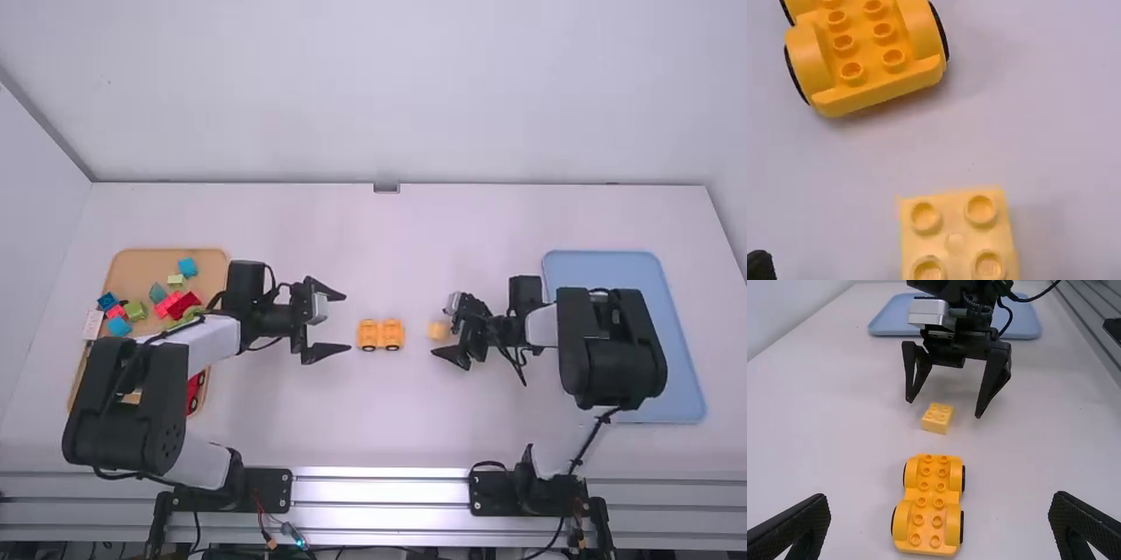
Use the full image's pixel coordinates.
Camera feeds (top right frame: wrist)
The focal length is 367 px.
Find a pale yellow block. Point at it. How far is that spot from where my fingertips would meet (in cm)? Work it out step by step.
Where the fingertips would meet: pixel (950, 269), depth ≈ 9.5 cm
Pale yellow block: pixel (960, 244), depth ≈ 9.8 cm
Ahead = object depth - fingertip depth = 9.8 - 9.5 = 0.3 cm
Right of the fingertips ≈ 0.3 cm
Down from the fingertips ≈ -0.6 cm
Total distance = √(ahead² + right² + down²) = √(0.3² + 0.3² + (-0.6)²) = 0.7 cm
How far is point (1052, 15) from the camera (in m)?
0.177
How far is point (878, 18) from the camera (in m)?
0.147
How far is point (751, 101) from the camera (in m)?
0.163
